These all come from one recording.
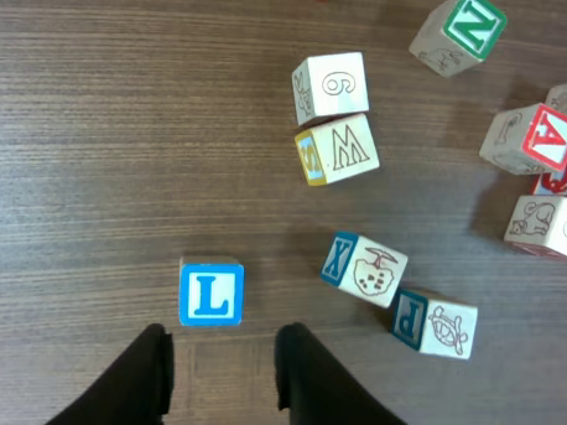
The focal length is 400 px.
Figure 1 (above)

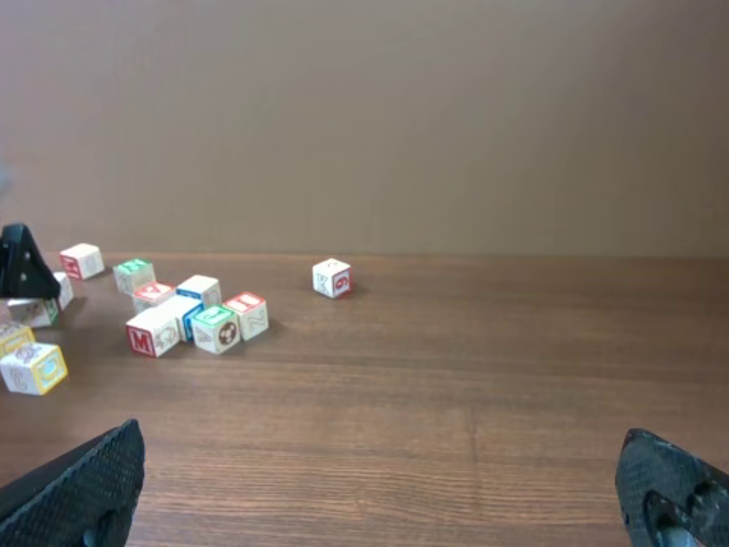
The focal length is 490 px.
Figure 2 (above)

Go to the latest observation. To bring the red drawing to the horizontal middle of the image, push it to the right.
